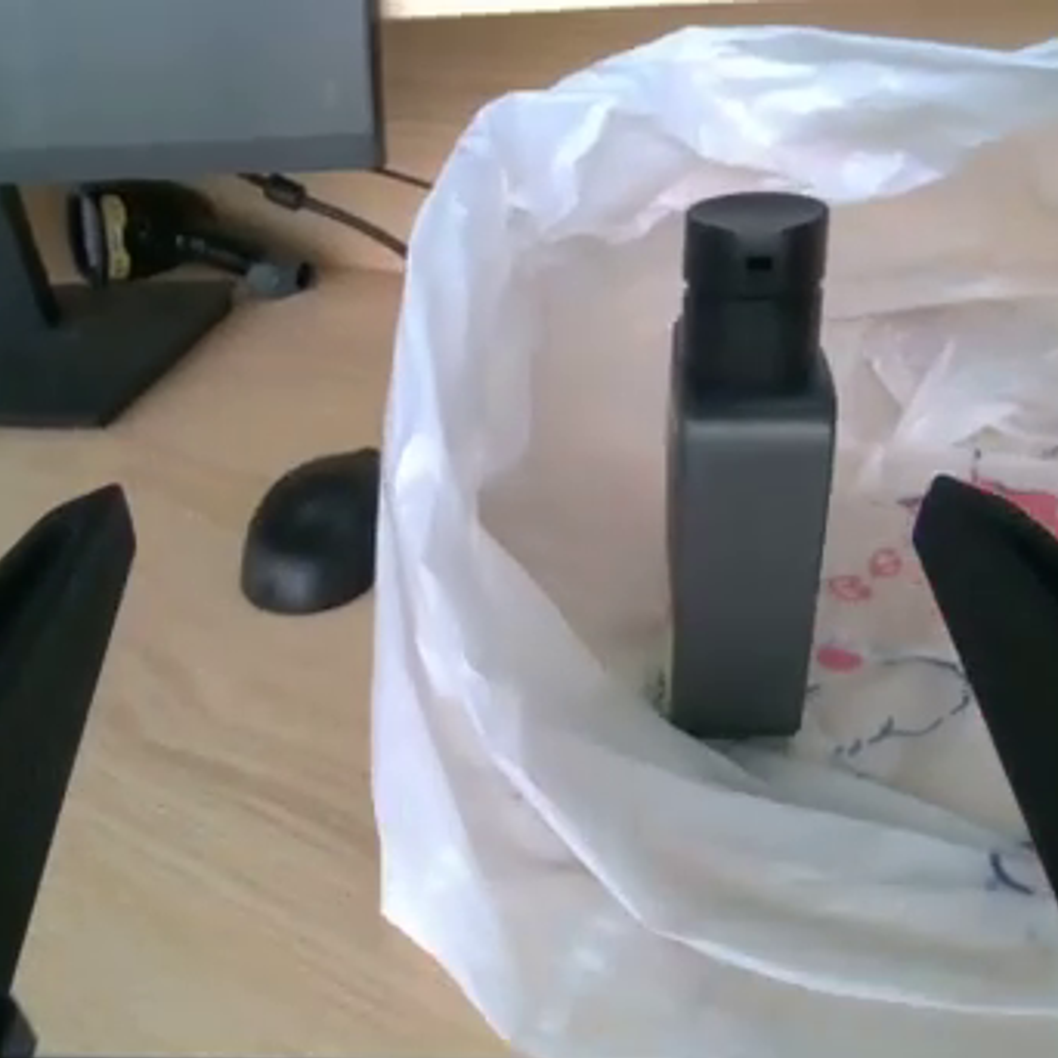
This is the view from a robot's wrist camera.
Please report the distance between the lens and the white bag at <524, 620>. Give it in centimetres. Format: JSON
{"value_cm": 24.6}
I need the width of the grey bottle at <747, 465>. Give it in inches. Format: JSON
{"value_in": 1.5}
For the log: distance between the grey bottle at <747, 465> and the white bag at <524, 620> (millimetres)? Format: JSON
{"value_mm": 64}
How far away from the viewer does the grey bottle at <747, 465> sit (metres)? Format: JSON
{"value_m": 0.236}
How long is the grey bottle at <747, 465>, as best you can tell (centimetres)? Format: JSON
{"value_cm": 14.1}
